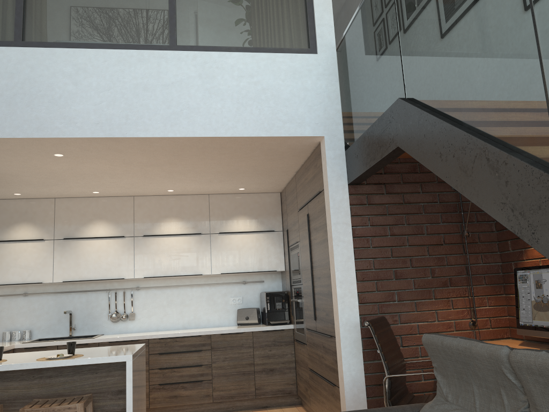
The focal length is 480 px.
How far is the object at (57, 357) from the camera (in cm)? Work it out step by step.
Opposite edges: (45, 357), (73, 355)
Actual span ≈ 19.4 cm
Span in the image = √((73 − 45)² + (357 − 355)²) = 28 px
Depth = focal length × actual span ÷ span in the image = 480 × 19.4 ÷ 28 = 332.6 cm
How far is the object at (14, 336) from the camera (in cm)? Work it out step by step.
Opposite edges: (2, 336), (30, 335)
Actual span ≈ 31.7 cm
Span in the image = √((30 − 2)² + (336 − 335)²) = 28 px
Depth = focal length × actual span ÷ span in the image = 480 × 31.7 ÷ 28 = 543.4 cm
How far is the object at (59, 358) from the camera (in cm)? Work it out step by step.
Opposite edges: (37, 358), (83, 355)
Actual span ≈ 32.4 cm
Span in the image = √((83 − 37)² + (358 − 355)²) = 46 px
Depth = focal length × actual span ÷ span in the image = 480 × 32.4 ÷ 46 = 338.1 cm
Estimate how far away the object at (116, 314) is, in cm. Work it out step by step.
Opposite edges: (123, 290), (123, 321)
Actual span ≈ 35.2 cm
Span in the image = 321 − 290 = 31 px
Depth = focal length × actual span ÷ span in the image = 480 × 35.2 ÷ 31 = 545.0 cm
